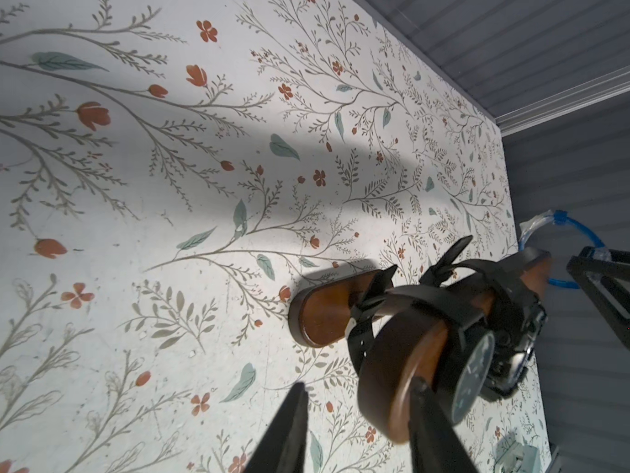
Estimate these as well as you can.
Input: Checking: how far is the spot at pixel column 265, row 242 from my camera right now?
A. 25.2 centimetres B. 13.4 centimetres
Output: A
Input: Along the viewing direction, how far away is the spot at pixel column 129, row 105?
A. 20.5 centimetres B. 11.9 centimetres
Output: A
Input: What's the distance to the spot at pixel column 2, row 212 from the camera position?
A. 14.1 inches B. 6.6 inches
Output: B
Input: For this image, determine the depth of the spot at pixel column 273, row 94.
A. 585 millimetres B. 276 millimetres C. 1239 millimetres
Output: B
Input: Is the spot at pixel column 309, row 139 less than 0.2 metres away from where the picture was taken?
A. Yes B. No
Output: B
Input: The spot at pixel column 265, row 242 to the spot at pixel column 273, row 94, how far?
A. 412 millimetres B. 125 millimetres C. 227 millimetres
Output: B
